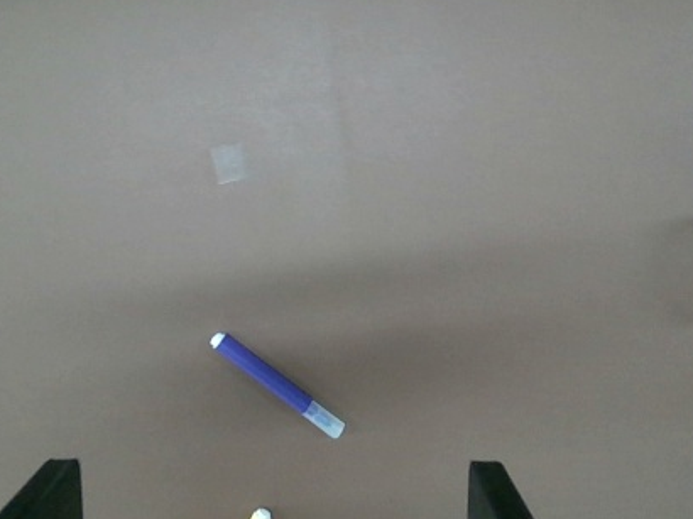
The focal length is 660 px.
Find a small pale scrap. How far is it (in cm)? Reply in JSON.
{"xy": [229, 158], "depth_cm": 53.1}
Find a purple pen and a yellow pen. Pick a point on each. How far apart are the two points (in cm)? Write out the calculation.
Purple pen: pixel (223, 344), depth ≈ 53.9 cm
Yellow pen: pixel (262, 518), depth ≈ 55.3 cm
Gap in the image plane ≈ 15.4 cm
Depth gap = 55.3 − 53.9 = 1.4 cm
Distance = √(gap in the image plane² + depth gap²) = √(15.4² + 1.4²) = 15.5 cm
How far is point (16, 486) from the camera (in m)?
0.553
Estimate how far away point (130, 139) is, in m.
0.528
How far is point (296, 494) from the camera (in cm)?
55.8
